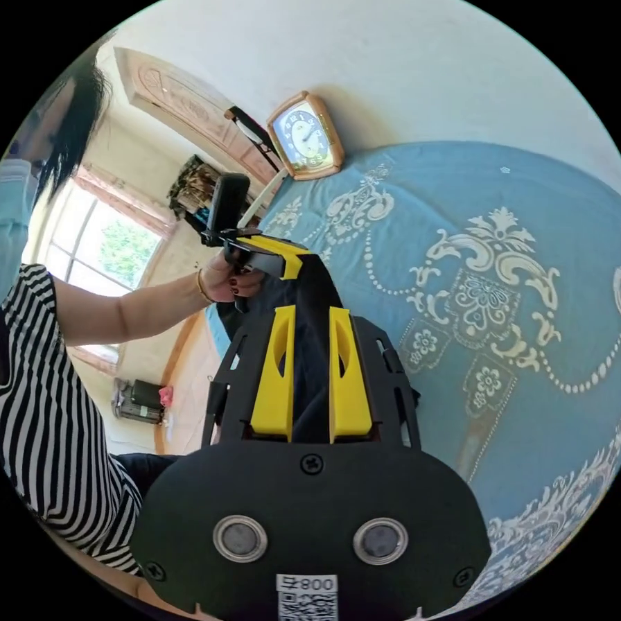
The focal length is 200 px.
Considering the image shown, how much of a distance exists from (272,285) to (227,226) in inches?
8.27

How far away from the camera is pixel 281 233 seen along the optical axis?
1.819ft

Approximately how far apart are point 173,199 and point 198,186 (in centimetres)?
24.3

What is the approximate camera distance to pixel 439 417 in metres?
0.155

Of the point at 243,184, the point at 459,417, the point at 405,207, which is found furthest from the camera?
the point at 405,207

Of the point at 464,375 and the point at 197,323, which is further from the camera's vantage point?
the point at 197,323

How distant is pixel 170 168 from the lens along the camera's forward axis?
140.9 centimetres

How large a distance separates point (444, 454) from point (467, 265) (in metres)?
0.220

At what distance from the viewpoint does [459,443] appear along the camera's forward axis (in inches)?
5.06

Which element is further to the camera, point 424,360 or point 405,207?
point 405,207

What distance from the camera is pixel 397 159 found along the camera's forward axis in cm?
35.1

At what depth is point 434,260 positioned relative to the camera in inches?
8.93

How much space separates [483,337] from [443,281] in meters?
0.086

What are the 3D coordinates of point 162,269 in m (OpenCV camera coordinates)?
(-1.689, -0.470, 1.817)

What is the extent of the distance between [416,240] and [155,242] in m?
2.492

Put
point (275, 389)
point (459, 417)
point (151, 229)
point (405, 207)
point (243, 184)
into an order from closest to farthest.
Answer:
point (275, 389) < point (459, 417) < point (243, 184) < point (405, 207) < point (151, 229)

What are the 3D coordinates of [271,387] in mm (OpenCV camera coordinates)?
(-15, 29, 70)

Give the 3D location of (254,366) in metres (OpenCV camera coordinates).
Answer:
(-0.024, 0.023, 0.078)

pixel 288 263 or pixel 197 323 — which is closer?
pixel 288 263

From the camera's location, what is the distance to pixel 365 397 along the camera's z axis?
67 millimetres

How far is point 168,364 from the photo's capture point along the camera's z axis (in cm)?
212.4

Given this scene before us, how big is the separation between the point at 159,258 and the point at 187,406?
1.602 meters

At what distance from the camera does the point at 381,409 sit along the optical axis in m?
0.062
